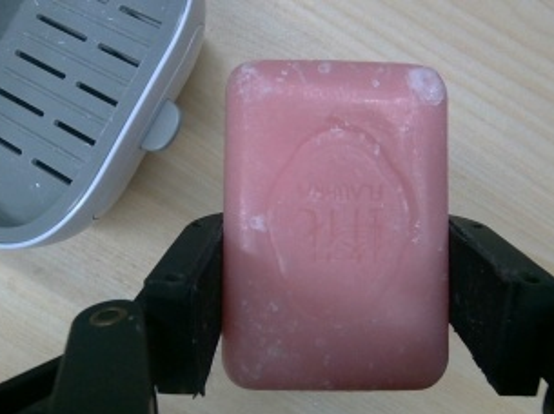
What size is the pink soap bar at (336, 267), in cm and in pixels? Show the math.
True size ≈ 7.0 cm
Opposite edges: (336, 62), (336, 389)
Size in the image = 389 - 62 = 327 px
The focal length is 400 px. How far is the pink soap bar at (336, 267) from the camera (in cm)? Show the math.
Distance = focal length * true size / size in the image = 400 * 7.0 / 327 = 8.6 cm
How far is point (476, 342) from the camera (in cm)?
8.0
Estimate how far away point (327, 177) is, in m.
0.084
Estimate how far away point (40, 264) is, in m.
0.181
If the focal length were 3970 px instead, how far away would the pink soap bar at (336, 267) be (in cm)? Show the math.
Distance = focal length * true size / size in the image = 3970 * 7.0 / 327 = 85.0 cm
